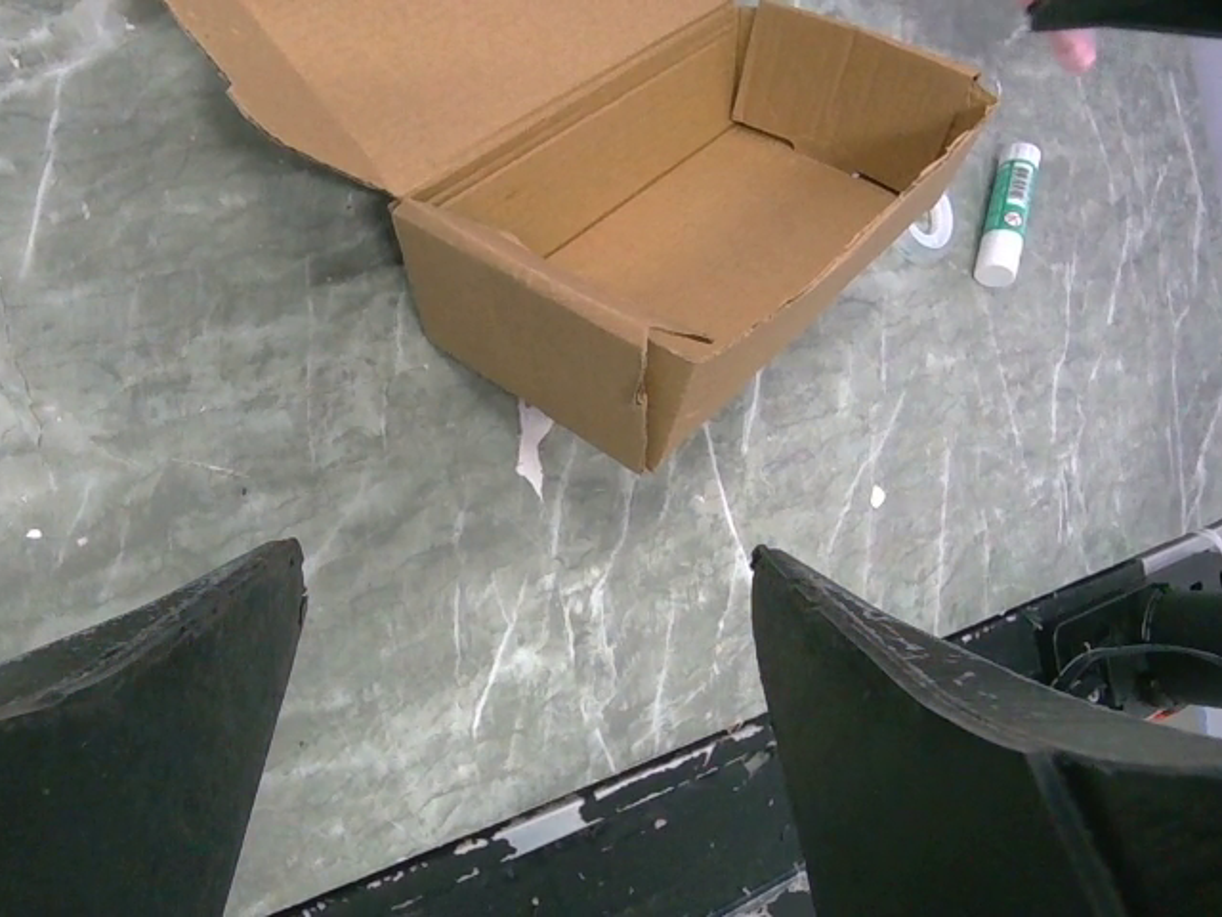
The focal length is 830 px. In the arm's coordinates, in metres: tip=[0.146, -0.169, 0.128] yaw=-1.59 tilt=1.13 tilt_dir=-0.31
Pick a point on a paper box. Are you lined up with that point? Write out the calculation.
Paper box: pixel (667, 211)
Going straight down, the gripper lands at: (332, 570)
Offset right in the picture: about 0.115 m
Offset up in the picture: about 0.139 m
Picture right, in the arm's axes = (cos(yaw), sin(yaw)) = (cos(-1.59), sin(-1.59)) = (-0.019, -1.000)
Picture up, in the arm's axes = (-sin(yaw), cos(yaw)) = (1.000, -0.019)
Move = offset right * picture right + offset up * picture up = 0.115 * (-0.019, -1.000) + 0.139 * (1.000, -0.019) = (0.137, -0.118) m
Goal = tip + move = (0.146, -0.169) + (0.137, -0.118) = (0.283, -0.287) m
Length of the move = sqrt(0.137^2 + (-0.118)^2) = 0.181 m
Lined up (within 0.02 m)? 0.181 >= 0.02, so no
